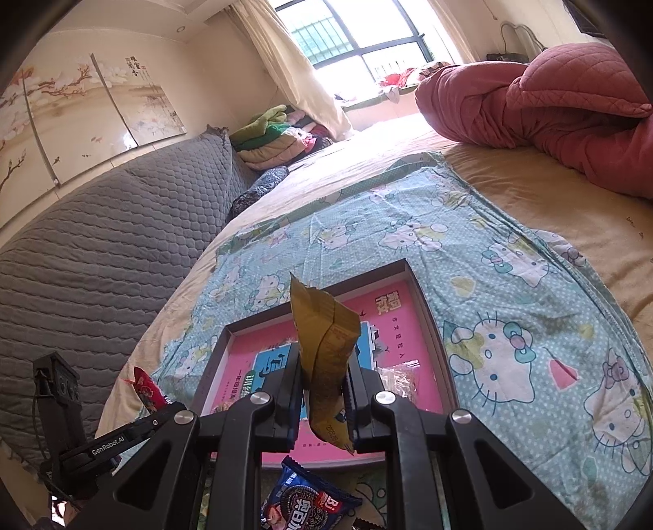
Can you tell if the red packet at (147, 391) is closer to the camera than the yellow snack packet at (327, 347)? No.
Report the point-to-point distance between the yellow snack packet at (327, 347) and the red packet at (147, 391). Reply in plain English. Just about 8.4 inches.
Say which is more distant from the camera: the point at (201, 153) or the point at (347, 190). Reply in plain English. The more distant is the point at (201, 153).
